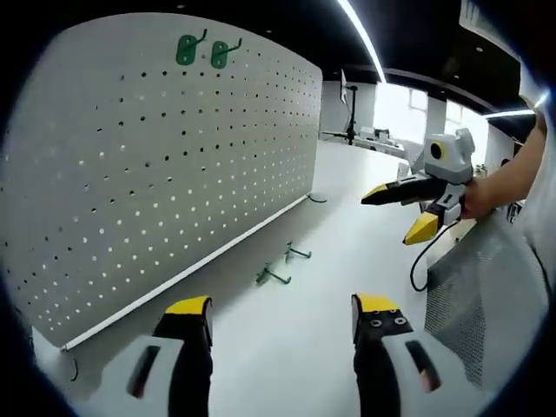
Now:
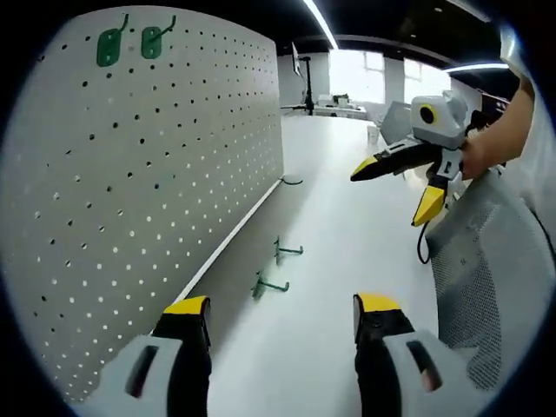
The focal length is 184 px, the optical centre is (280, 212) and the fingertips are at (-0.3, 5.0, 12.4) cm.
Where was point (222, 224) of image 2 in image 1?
[238, 223]
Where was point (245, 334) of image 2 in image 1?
[243, 315]
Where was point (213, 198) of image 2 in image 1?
[233, 198]
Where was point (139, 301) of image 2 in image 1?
[142, 265]
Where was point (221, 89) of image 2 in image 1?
[269, 105]
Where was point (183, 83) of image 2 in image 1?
[239, 94]
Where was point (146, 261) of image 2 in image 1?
[159, 233]
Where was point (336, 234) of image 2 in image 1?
[345, 249]
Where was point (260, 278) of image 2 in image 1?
[267, 267]
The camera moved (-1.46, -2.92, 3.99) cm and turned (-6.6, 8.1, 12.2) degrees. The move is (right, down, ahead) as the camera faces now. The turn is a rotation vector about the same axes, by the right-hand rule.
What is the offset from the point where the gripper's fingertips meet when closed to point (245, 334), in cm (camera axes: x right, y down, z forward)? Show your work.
Match in image 1: (243, 315)
Lens distortion: too large to triangulate
Depth by eye ≈ 18.0 cm
Right of the camera ≈ -4.1 cm
Down from the camera ≈ 14.5 cm
Offset = (right, down, depth) - fingertips = (-4.1, 14.5, 18.0) - (-0.3, 5.0, 12.4) = (-3.8, 9.5, 5.6) cm
Between the fingers? no
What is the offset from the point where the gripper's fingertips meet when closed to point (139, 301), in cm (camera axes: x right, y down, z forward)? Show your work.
Match in image 1: (142, 265)
Lens distortion: too large to triangulate
Depth by eye ≈ 14.7 cm
Right of the camera ≈ -16.3 cm
Down from the camera ≈ 10.3 cm
Offset = (right, down, depth) - fingertips = (-16.3, 10.3, 14.7) - (-0.3, 5.0, 12.4) = (-16.0, 5.3, 2.3) cm
Between the fingers? no
